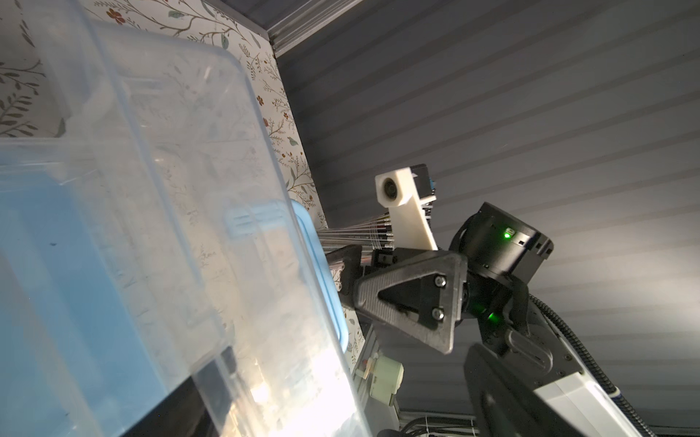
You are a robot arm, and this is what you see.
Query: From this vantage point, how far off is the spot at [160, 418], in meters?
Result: 0.062 m
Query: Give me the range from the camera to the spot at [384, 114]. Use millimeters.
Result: 549 mm
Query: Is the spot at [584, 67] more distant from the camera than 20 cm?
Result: Yes
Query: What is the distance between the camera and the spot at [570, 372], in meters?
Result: 0.203 m
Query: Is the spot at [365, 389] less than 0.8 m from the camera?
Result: Yes
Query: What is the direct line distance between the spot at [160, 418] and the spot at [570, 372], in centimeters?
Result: 27.9 cm
